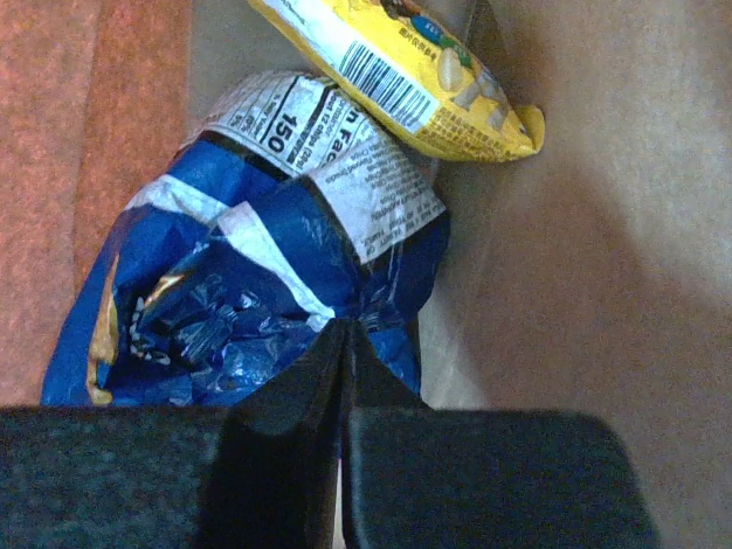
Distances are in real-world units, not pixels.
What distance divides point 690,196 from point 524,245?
0.054 meters

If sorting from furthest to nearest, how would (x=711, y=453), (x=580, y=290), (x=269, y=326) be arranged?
(x=269, y=326), (x=580, y=290), (x=711, y=453)

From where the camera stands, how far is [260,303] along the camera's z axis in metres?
0.161

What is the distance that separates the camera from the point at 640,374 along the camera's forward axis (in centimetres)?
9.8

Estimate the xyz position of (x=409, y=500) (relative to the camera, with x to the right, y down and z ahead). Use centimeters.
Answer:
(0.3, 1.5, 3.0)

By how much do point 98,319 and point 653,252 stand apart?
15.9cm

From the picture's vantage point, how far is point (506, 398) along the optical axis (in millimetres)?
142

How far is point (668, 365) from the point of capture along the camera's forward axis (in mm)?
91

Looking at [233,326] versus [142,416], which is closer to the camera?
[142,416]

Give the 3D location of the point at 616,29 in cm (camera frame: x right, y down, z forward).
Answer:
(6.2, -6.0, 11.0)

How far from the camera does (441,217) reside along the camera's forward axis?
6.93 inches

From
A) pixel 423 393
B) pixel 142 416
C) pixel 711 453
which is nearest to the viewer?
pixel 142 416

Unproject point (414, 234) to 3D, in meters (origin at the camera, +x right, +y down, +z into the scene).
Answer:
(0.018, -0.015, 0.165)

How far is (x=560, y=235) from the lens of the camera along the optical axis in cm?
12.5

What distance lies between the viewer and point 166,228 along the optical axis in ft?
0.475

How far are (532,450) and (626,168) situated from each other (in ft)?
0.316

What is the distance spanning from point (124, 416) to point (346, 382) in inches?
2.60

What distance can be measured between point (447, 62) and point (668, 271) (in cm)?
9.0

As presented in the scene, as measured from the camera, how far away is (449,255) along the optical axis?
186 mm

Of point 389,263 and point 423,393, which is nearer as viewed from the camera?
point 389,263

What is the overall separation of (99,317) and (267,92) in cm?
9.4

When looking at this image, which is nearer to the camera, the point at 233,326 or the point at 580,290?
the point at 580,290

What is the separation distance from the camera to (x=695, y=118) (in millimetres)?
90
